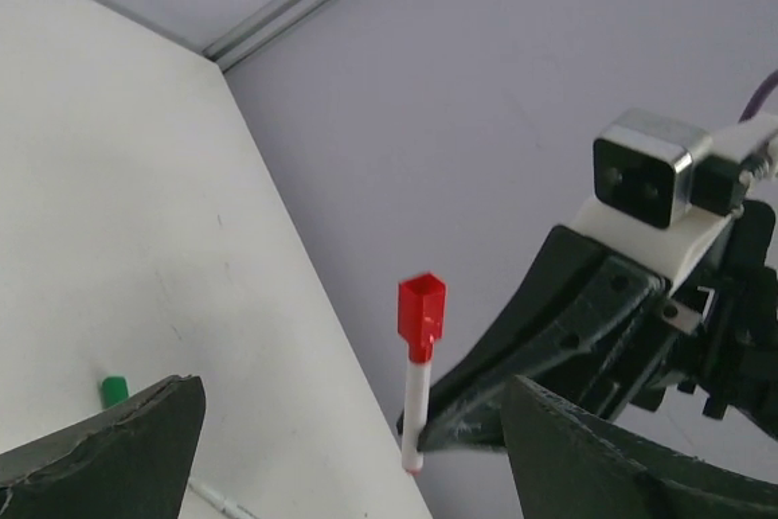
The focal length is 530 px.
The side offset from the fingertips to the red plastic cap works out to 0.024 metres to the right.
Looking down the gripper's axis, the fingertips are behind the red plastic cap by 0.040 metres.
